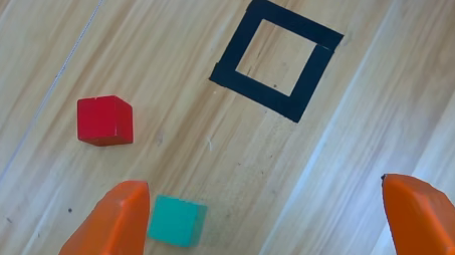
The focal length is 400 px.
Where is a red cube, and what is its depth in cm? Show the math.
Pixel: (105, 119)
Endpoints: (77, 120), (132, 120)
Size in the image = 132 − 77 = 55 px
Physical size ≈ 5.1 cm
Depth = focal length × physical size ÷ size in the image = 400 × 5.1 ÷ 55 = 37.1 cm
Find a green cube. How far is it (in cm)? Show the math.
Pixel: (174, 221)
Endpoints: (171, 244), (183, 199)
Size in the image = √((183 − 171)² + (244 − 199)²) = 47 px
Physical size ≈ 4.1 cm
Depth = focal length × physical size ÷ size in the image = 400 × 4.1 ÷ 47 = 34.9 cm
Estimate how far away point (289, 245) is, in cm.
38.0
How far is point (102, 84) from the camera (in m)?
0.425
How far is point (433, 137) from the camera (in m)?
0.374
